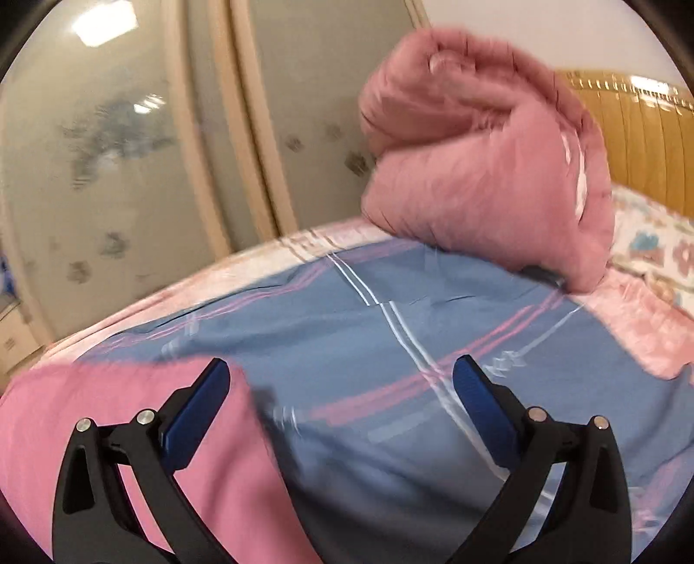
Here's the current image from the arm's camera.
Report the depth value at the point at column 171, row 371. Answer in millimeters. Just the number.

202

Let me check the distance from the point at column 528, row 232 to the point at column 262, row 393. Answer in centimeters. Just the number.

41.1

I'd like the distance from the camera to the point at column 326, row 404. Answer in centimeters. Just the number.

23.4

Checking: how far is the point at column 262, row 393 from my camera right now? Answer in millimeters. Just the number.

255

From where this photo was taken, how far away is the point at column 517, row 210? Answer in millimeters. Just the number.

327

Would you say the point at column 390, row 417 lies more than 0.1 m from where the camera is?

Yes.

